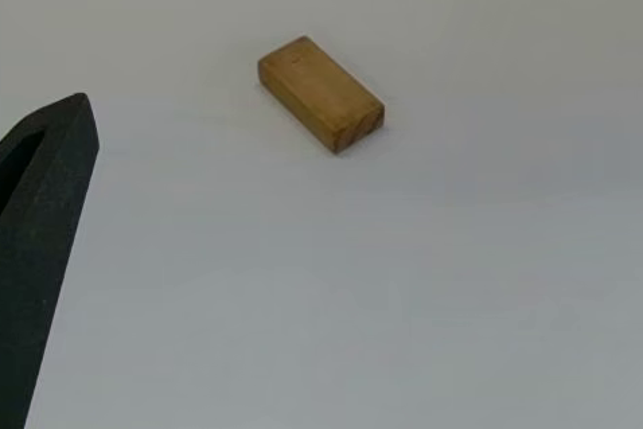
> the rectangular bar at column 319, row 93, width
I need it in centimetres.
Roughly 3.2cm.
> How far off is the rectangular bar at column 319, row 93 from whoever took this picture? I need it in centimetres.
Roughly 39.2cm.
